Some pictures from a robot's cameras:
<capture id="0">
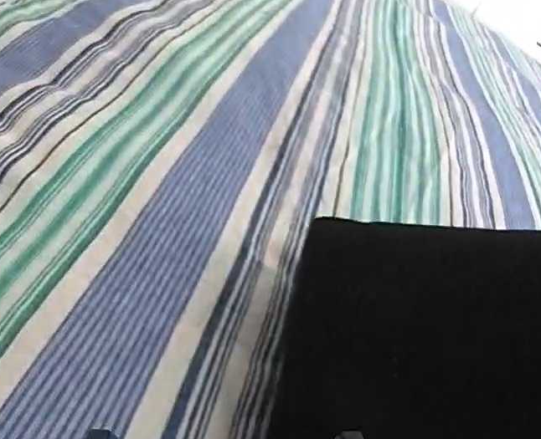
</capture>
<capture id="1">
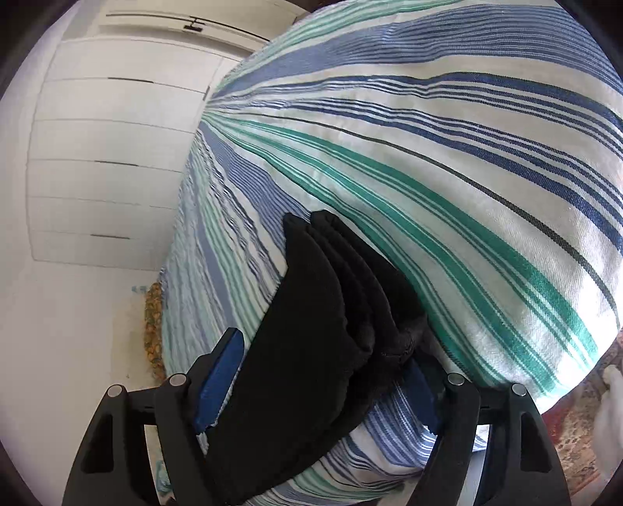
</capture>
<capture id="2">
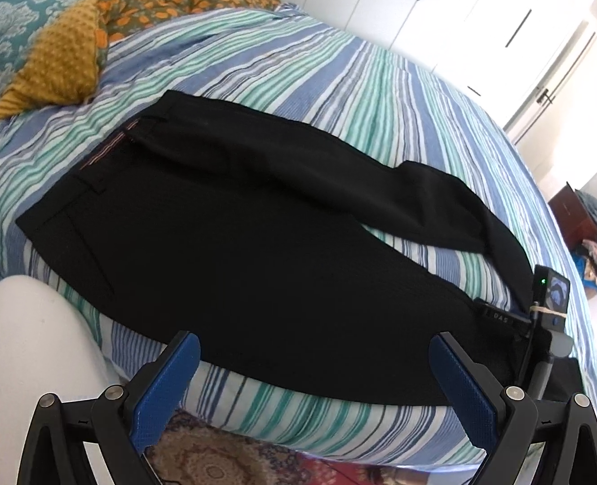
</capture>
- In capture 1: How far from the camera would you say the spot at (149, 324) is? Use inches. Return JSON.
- {"result_in": 53.6}
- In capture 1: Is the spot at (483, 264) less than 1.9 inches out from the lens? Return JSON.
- {"result": false}
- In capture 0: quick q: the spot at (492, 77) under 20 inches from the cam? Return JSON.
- {"result": false}
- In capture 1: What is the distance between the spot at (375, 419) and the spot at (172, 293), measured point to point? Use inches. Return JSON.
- {"result_in": 56.4}
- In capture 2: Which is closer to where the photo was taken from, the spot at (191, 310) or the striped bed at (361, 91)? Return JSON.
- {"result": "spot at (191, 310)"}
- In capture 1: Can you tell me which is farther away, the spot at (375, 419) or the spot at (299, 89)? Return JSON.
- {"result": "spot at (299, 89)"}
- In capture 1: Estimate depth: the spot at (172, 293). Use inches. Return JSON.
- {"result_in": 48.8}
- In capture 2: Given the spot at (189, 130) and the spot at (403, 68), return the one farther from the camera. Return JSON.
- {"result": "spot at (403, 68)"}
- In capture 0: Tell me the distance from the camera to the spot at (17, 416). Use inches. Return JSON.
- {"result_in": 7.2}
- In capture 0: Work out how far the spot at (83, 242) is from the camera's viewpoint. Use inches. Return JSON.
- {"result_in": 11.1}
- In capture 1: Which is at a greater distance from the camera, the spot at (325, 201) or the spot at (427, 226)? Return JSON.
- {"result": "spot at (325, 201)"}
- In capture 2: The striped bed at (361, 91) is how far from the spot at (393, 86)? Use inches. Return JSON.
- {"result_in": 10.5}
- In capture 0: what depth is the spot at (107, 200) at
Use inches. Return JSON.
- {"result_in": 12.5}
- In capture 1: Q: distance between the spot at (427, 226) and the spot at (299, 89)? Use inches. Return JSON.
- {"result_in": 10.2}
